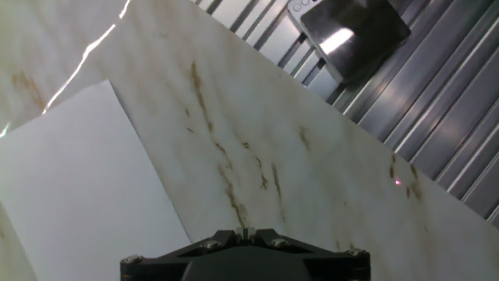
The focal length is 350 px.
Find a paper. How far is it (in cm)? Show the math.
Position in the image: (86, 200)
Edges: (14, 228), (149, 160)
Size in the image = sqrt((149 - 14)^2 + (228 - 160)^2) = 151 px
Actual size: about 20.7 cm
Distance from the camera = focal length * actual size / size in the image = 350 * 20.7 / 151 = 48.0 cm
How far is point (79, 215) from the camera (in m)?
0.47
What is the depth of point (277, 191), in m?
0.45
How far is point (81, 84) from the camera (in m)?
0.48
